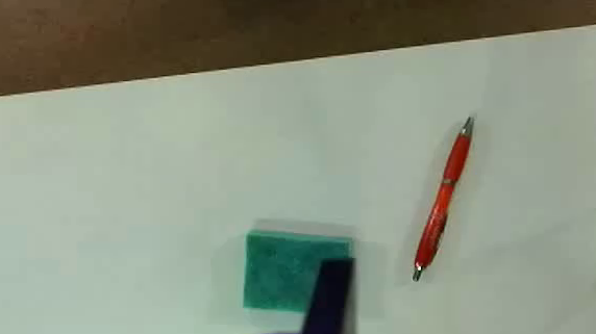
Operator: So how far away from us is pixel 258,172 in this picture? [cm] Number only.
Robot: 61.7
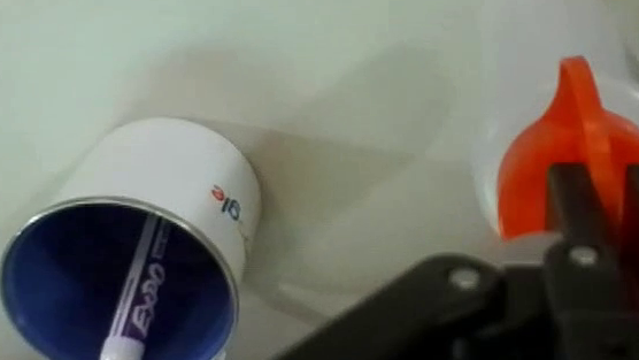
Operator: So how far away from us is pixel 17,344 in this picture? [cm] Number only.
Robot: 51.5
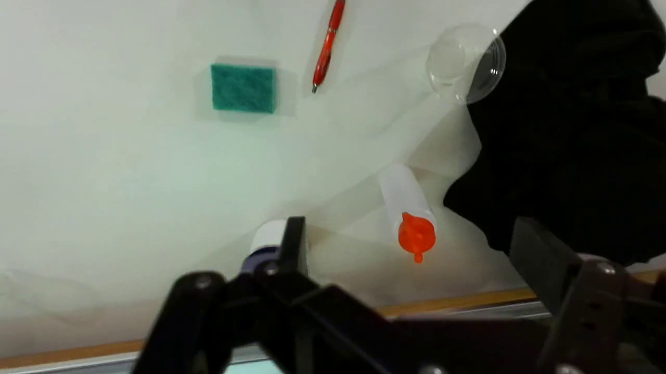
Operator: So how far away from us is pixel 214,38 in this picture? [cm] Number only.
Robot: 49.8
